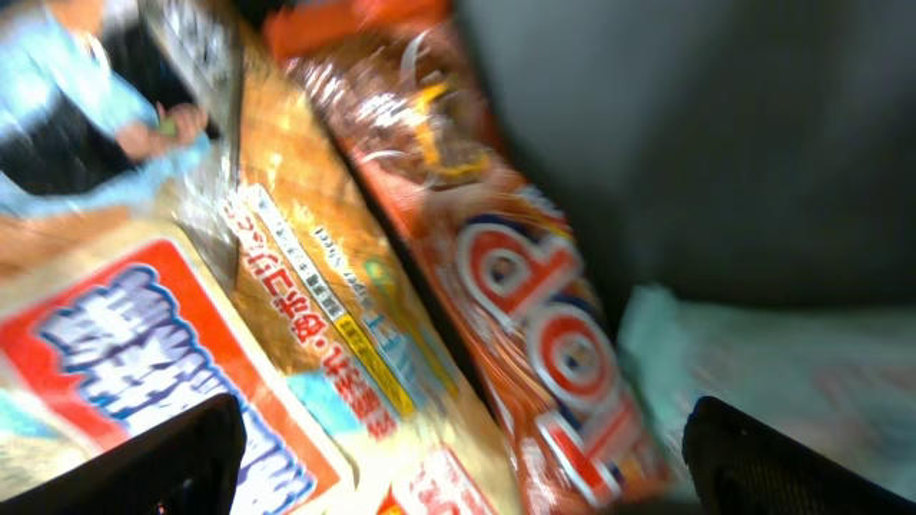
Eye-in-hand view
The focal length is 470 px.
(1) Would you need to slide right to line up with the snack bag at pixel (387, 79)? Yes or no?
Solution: No.
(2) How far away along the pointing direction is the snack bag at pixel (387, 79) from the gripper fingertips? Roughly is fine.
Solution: 0.07m.
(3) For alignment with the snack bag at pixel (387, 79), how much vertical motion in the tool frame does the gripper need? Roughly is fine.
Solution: 0.06m up.
